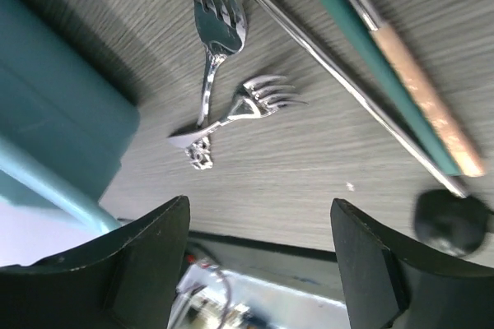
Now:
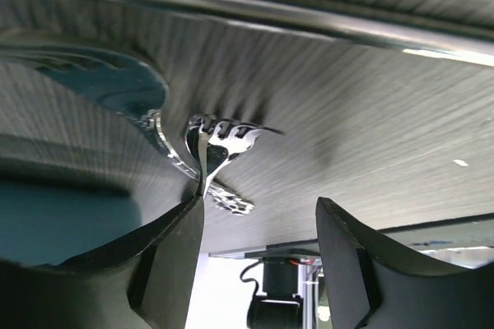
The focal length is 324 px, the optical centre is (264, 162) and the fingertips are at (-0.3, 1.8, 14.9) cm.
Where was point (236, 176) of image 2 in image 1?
[222, 130]
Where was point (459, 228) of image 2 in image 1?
[329, 267]
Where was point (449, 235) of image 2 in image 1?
[321, 275]
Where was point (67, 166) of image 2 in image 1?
[123, 59]
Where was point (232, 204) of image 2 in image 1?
[200, 154]
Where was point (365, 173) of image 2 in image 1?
[297, 168]
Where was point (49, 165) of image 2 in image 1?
[111, 52]
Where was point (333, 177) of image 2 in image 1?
[278, 162]
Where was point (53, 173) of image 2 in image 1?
[103, 58]
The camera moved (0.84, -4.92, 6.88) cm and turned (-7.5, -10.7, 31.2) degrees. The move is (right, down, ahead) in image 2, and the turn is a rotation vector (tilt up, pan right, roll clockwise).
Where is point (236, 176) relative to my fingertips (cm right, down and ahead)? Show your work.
Same point in image 1: (222, 130)
Lens distortion: small
Corrected for the turn = (222, 130) rotated by (7.5, 10.7, -31.2) degrees = (258, 100)
Shift in y = 100 - 176 = -76 px
Pixels from centre = 100 - 162 = -62 px
Depth = (focal length * move down - pixels from centre * move ahead) / shift = (324 * (-4.92) - (-62) * 6.88) / (-76) = (-1594.08 - (-426.56)) / (-76) = -1167.52 / (-76) = 15.4 cm
Right of the camera = (x - centre x) * depth / focal length = (236 - 264) * 15.4 / 324 = -1.3 cm
Down from the camera = (y - centre y) * depth / focal length = (176 - 162) * 15.4 / 324 = 0.7 cm
From the fingertips = (right, down, depth) - fingertips = (-1.3, 0.7, 15.4) - (-0.3, 1.8, 14.9) = (-1.0, -1.1, 0.5) cm
Would the fingertips close on that exact spot? maybe
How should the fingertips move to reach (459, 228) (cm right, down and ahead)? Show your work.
Same point in image 1: (329, 267)
Lens distortion: small
Corrected for the turn = (329, 267) rotated by (7.5, 10.7, -31.2) degrees = (427, 162)
Shift in y = 162 - 228 = -66 px
Pixels from centre = 162 - 162 = 0 px
Depth = (focal length * move down - pixels from centre * move ahead) / shift = (324 * (-4.92) - 0 * 6.88) / (-66) = (-1594.08 - 0) / (-66) = -1594.08 / (-66) = 24.2 cm
Right of the camera ≈ 14.8 cm
Down from the camera ≈ 5.0 cm
From the fingertips = (right, down, depth) - fingertips = (14.8, 5.0, 24.2) - (-0.3, 1.8, 14.9) = (15.1, 3.2, 9.3) cm
Would the fingertips close on that exact spot? no
